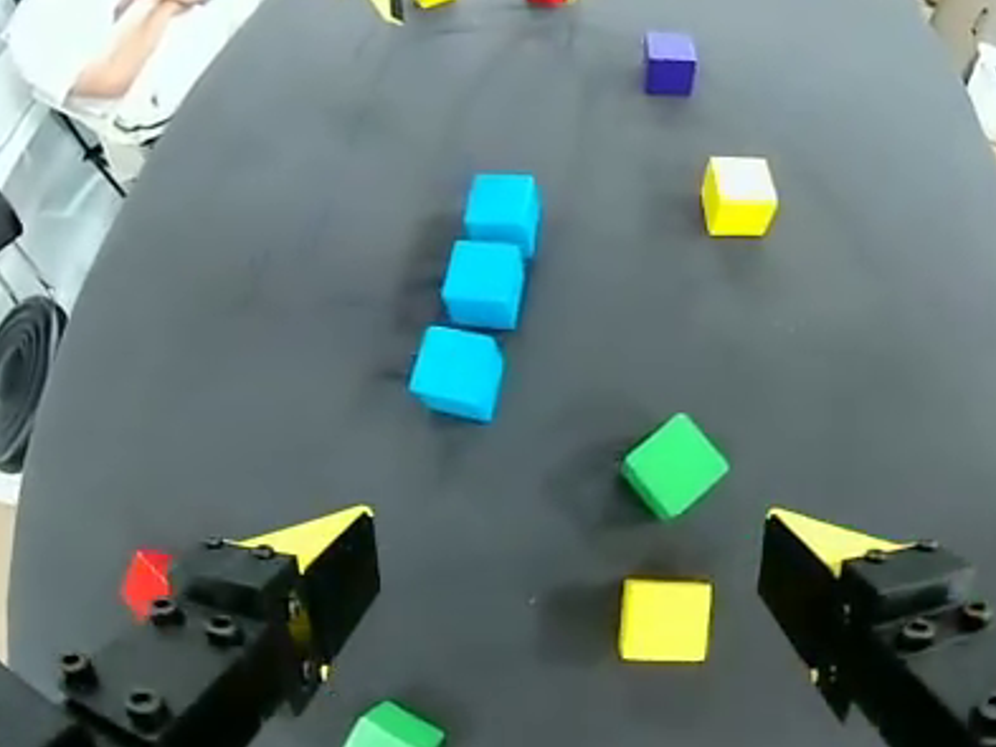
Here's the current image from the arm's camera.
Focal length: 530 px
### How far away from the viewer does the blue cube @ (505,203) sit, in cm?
25.0 centimetres.

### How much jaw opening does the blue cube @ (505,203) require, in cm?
3.4 centimetres.

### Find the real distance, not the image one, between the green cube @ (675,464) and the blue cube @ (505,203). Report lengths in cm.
14.2 centimetres.

